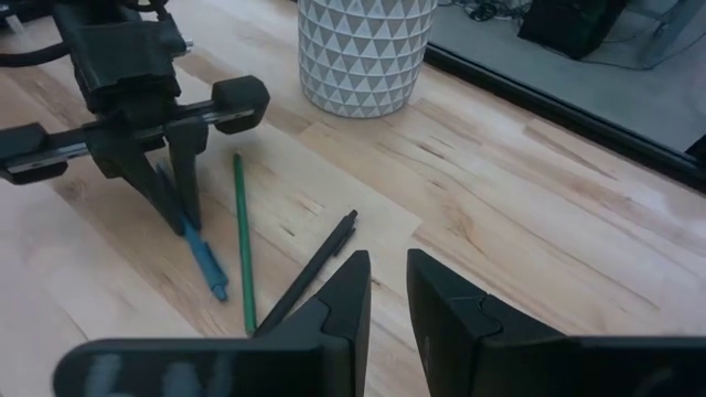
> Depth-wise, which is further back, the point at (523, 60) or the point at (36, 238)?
The point at (523, 60).
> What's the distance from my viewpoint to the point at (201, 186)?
0.30 m.
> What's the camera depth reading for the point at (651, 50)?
2.48 m.
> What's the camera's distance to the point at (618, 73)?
2.35 m.
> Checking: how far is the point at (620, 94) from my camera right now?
2.18 m.
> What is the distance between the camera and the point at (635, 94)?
2.20 m.
